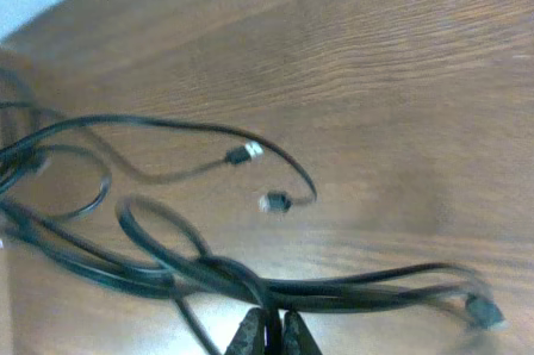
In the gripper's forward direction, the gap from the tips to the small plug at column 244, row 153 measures 33.1 centimeters.
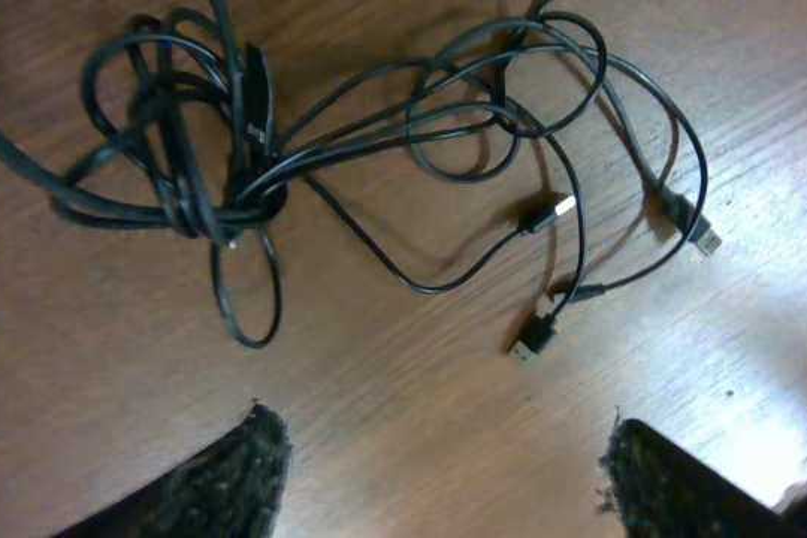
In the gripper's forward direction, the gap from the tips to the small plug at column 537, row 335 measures 16.0 centimeters.
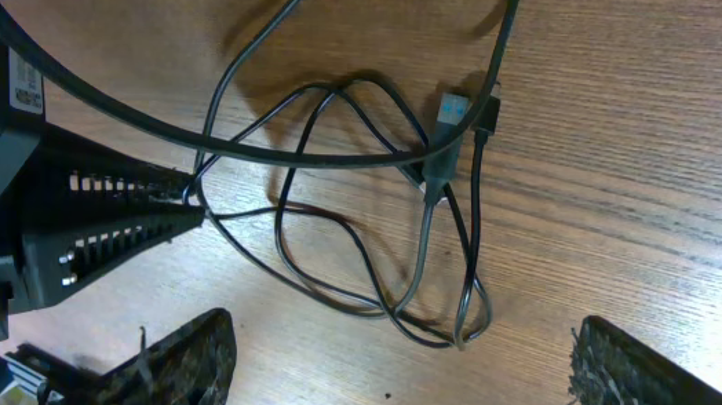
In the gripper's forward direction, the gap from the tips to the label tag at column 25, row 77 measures 7.5 centimeters.
